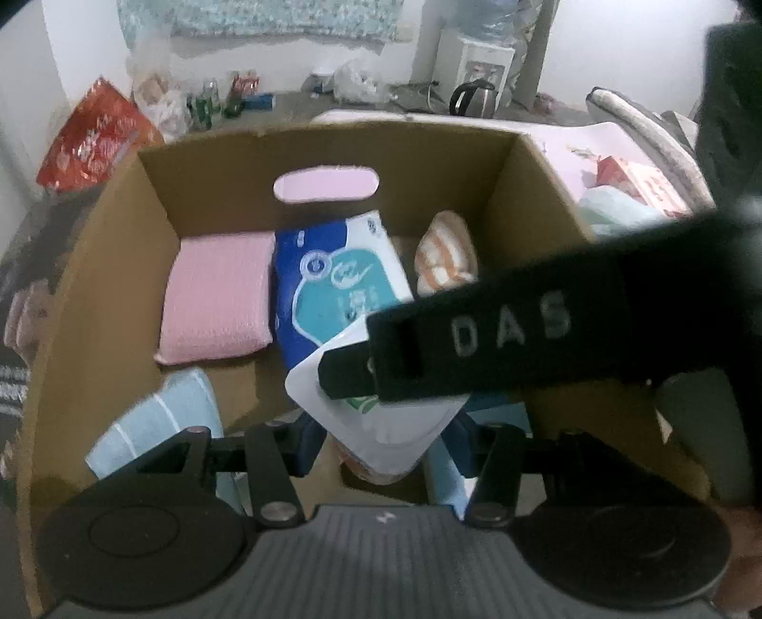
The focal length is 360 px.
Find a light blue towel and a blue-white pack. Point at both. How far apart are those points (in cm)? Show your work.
Light blue towel: pixel (186, 403), depth ≈ 18.4 cm
Blue-white pack: pixel (339, 272), depth ≈ 23.1 cm
Offset across the image ≈ 11.9 cm
Depth offset = 23.1 − 18.4 = 4.7 cm
Total distance = √(offset across the image² + depth offset²) = √(11.9² + 4.7²) = 12.8 cm
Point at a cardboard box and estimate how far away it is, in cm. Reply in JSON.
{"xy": [196, 185], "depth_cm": 23.4}
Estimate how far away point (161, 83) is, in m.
1.092
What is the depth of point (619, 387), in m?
0.144
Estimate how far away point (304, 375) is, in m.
0.138
